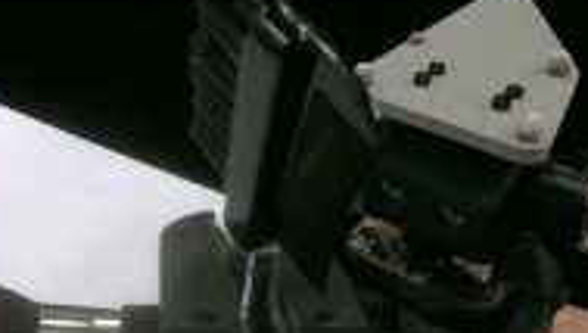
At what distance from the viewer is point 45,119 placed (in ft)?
3.816

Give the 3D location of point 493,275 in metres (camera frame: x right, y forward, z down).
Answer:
(0.058, 0.211, 0.033)

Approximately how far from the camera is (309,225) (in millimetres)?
85

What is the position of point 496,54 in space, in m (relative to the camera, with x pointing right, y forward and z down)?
(0.056, 0.209, -0.031)

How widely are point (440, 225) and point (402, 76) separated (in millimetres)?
45

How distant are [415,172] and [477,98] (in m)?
0.026

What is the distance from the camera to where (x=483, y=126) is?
0.189 m

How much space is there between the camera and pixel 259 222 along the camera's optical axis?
89mm

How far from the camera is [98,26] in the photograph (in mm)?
1080

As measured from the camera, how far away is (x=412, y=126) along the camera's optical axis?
205 millimetres

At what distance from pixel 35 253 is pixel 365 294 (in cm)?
22.7

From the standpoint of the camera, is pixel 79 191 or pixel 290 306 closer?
pixel 290 306

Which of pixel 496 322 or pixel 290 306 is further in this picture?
pixel 496 322

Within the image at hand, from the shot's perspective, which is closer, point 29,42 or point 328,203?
point 328,203

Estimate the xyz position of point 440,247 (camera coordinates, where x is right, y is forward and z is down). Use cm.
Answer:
(4.3, 21.3, 2.5)

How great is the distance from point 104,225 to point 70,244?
36mm

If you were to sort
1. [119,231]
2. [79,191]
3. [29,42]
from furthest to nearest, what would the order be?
[29,42] → [79,191] → [119,231]

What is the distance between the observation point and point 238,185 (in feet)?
0.292

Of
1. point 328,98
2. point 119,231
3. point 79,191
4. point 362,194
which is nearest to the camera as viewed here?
point 328,98

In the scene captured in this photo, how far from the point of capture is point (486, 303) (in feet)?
0.658

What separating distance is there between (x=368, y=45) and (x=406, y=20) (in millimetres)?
58

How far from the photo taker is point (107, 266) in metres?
0.381
